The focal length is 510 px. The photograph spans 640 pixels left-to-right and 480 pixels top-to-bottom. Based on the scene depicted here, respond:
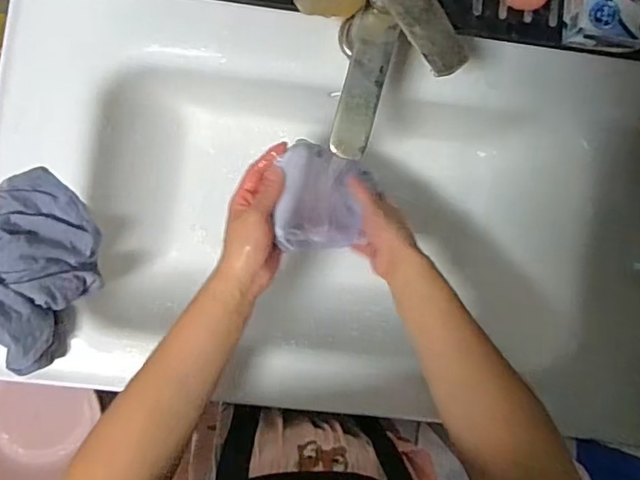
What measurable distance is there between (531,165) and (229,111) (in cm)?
41.8

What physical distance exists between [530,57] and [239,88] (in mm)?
390

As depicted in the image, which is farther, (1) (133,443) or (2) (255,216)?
(2) (255,216)

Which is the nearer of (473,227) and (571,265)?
(571,265)

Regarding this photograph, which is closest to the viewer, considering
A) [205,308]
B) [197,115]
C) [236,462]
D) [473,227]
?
[205,308]

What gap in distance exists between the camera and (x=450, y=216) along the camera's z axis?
78.1 centimetres

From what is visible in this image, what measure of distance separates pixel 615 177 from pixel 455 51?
0.327 meters

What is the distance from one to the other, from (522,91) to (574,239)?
20.5 centimetres

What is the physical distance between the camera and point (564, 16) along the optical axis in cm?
46.4

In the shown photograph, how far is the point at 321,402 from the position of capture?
0.599 meters

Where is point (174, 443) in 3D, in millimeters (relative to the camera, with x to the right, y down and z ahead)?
(-120, 165, 428)

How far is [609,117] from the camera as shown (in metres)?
0.619

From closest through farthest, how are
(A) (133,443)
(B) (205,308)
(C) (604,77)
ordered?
(A) (133,443)
(B) (205,308)
(C) (604,77)

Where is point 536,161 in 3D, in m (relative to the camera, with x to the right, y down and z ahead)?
(0.285, -0.106, 0.693)

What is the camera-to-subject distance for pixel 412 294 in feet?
1.647

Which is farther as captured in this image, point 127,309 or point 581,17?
point 127,309

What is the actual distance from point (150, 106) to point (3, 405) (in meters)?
1.012

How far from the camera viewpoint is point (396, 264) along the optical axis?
1.693ft

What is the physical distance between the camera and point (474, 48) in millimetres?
600

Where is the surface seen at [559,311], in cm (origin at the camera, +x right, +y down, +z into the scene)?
(29.3, 8.6, 66.2)

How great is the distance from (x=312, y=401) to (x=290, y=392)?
0.027 meters

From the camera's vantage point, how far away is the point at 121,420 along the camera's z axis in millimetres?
413

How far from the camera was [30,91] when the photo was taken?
0.567 meters
